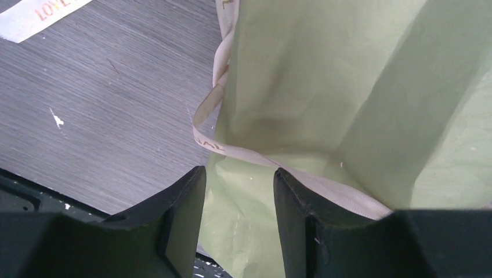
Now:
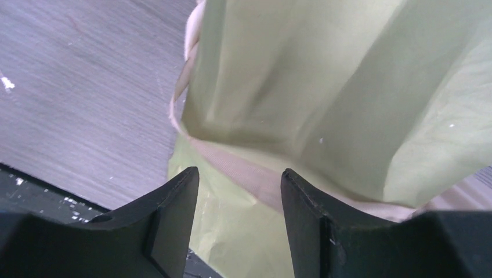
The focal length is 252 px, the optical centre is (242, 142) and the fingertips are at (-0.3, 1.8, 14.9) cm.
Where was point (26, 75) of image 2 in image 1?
[74, 113]
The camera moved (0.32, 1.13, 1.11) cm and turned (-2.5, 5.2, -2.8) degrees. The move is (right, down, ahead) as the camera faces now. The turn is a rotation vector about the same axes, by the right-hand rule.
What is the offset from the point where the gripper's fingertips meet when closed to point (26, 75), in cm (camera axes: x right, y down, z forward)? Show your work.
Match in image 1: (74, 113)
Lens distortion: small
With the camera's turn undone = (74, 113) rotated by (2.5, -5.2, 2.8) degrees = (39, 90)
Shift in y = 90 - 75 = 15 px
Pixels from centre = 90 - 142 = -52 px
Depth = (focal length × move down - pixels from centre × move ahead) / shift = (252 × 1.13 - (-52) × 1.11) / 15 = (284.76 - (-57.72)) / 15 = 342.48 / 15 = 22.8 cm
Right of the camera ≈ -19.8 cm
Down from the camera ≈ -6.2 cm
Offset = (right, down, depth) - fingertips = (-19.8, -6.2, 22.8) - (-0.3, 1.8, 14.9) = (-19.5, -8.0, 7.9) cm
If I closed now, would that point be between the fingertips? no
